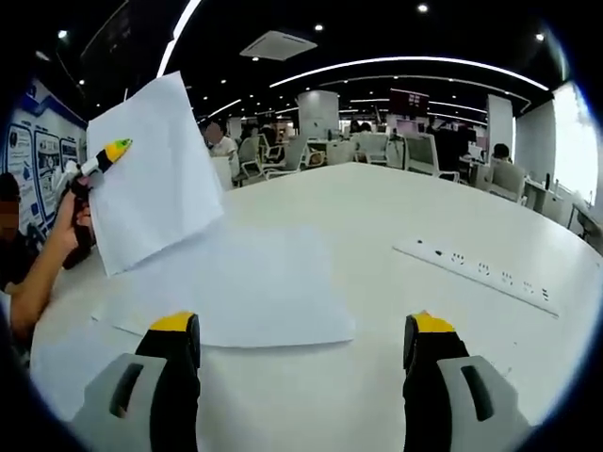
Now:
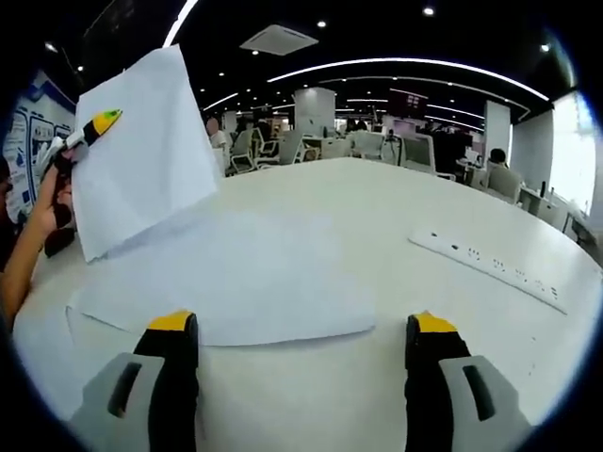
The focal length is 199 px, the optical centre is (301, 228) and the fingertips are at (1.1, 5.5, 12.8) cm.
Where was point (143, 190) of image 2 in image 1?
[157, 213]
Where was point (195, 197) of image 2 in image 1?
[203, 220]
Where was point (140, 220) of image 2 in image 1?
[156, 241]
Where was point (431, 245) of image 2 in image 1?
[415, 252]
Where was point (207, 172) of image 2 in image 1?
[213, 197]
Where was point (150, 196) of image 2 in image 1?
[164, 218]
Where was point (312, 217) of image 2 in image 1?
[309, 229]
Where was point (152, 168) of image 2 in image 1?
[164, 192]
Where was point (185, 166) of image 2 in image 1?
[194, 189]
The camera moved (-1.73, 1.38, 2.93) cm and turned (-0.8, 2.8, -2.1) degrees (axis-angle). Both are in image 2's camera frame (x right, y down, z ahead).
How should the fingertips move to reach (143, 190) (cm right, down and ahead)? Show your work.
In image 1: (157, 213)
Lens distortion: too large to triangulate
Depth ~ 17.2 cm
Right of the camera ~ -18.2 cm
Down from the camera ~ -4.4 cm
From the fingertips = (right, down, depth) - fingertips = (-18.2, -4.4, 17.2) - (1.1, 5.5, 12.8) = (-19.3, -9.9, 4.4) cm
Is that point where the fingertips would close? no
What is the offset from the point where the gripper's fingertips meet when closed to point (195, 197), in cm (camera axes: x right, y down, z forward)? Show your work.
In image 1: (203, 220)
Lens distortion: too large to triangulate
Depth ~ 21.1 cm
Right of the camera ~ -12.7 cm
Down from the camera ~ -3.8 cm
From the fingertips = (right, down, depth) - fingertips = (-12.7, -3.8, 21.1) - (1.1, 5.5, 12.8) = (-13.8, -9.3, 8.3) cm
Is that point where the fingertips would close? no
